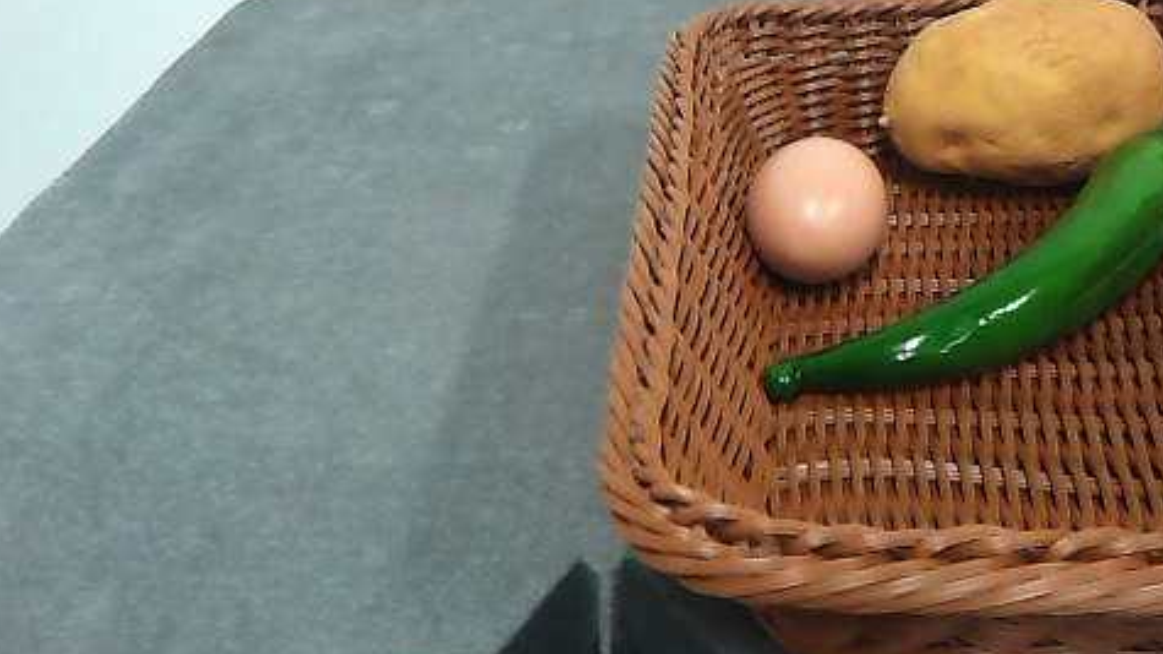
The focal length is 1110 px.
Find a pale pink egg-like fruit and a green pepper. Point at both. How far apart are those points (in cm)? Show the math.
Pale pink egg-like fruit: pixel (814, 206), depth ≈ 33.1 cm
Green pepper: pixel (1005, 292), depth ≈ 30.2 cm
Gap in the image plane ≈ 5.3 cm
Depth gap = 33.1 - 30.2 = 2.9 cm
Total distance = sqrt(gap in the image plane^2 + depth gap^2) = sqrt(5.3^2 + 2.9^2) = 6.0 cm
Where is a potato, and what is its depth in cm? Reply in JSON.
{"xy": [1029, 82], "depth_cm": 35.4}
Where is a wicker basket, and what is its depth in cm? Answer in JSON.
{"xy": [735, 549], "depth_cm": 19.8}
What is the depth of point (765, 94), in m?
0.423
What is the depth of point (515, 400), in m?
0.340
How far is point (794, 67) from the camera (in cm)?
42.4
